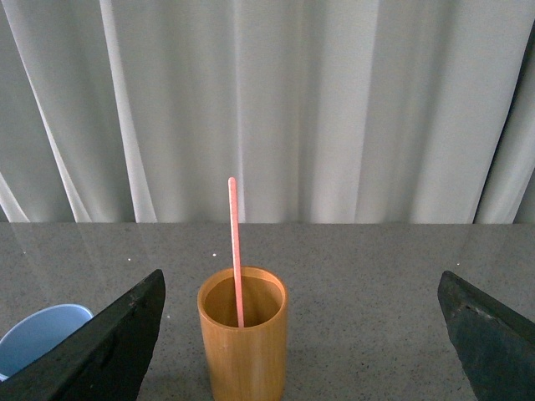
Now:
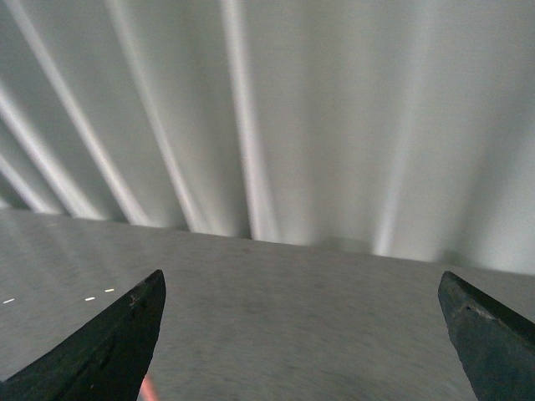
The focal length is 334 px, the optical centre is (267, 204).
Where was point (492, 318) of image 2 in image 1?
on the gripper
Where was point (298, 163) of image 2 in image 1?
[166, 143]
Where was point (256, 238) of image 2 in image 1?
[136, 221]
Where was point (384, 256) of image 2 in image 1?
[243, 222]
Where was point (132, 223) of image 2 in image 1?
[9, 220]
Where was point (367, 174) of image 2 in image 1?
[222, 154]
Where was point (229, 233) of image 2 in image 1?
[111, 220]
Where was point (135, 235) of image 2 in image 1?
[10, 229]
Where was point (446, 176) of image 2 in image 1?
[272, 147]
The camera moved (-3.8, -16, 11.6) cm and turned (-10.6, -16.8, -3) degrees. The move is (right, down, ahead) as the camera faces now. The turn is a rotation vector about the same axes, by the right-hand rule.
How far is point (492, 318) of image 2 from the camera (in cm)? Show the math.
Match in image 1: it moves with the camera, so can't triangulate
Depth by eye: about 7.8 cm
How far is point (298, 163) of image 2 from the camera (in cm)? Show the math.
Match in image 1: (166, 143)
Lens distortion: small
Without the rotation = (166, 143) rotated by (10.6, 16.8, 3) degrees = (269, 77)
Shift in y = 77 - 163 = -86 px
Pixels from centre = 77 - 204 = -127 px
Depth = (focal length * move down - pixels from centre * move ahead) / shift = (334 * (-16) - (-127) * 11.6) / (-86) = (-5344 - (-1473.2)) / (-86) = -3870.8 / (-86) = 45.0 cm
